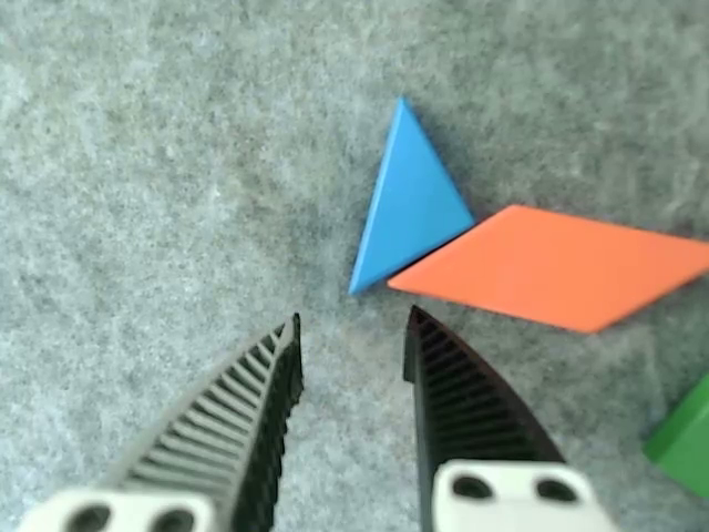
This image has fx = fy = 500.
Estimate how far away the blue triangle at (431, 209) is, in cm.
11.5
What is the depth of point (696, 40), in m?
0.112
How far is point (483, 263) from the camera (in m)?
0.114
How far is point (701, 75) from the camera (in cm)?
11.3
